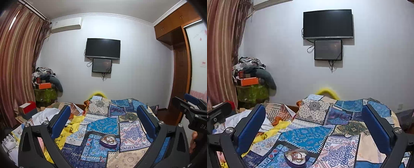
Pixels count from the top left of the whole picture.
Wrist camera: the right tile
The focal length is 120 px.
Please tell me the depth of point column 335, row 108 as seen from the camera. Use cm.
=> 93.9 cm.
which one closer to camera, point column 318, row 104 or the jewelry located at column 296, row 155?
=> The jewelry located at column 296, row 155.
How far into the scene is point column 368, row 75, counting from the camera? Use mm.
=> 1550 mm.
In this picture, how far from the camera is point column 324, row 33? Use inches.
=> 60.9 in.
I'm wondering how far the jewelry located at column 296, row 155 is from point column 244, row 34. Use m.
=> 2.513 m.
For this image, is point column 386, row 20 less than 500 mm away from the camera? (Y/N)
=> N.
